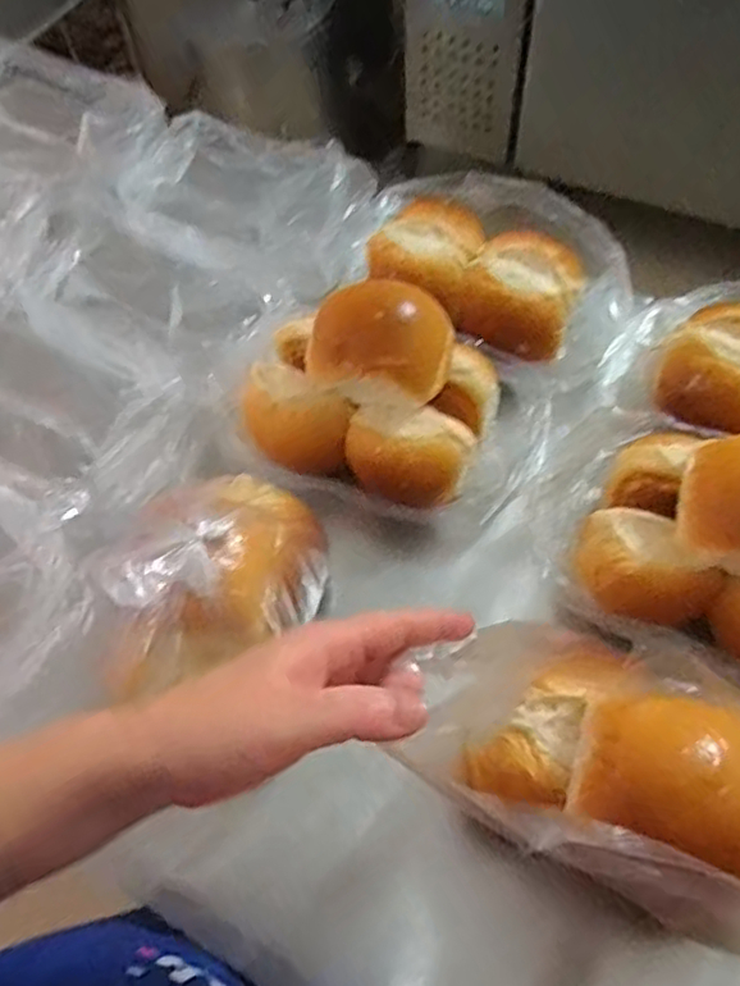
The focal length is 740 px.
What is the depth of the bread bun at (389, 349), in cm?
65.4
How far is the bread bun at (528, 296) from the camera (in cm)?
77.2
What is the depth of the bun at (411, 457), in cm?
69.9
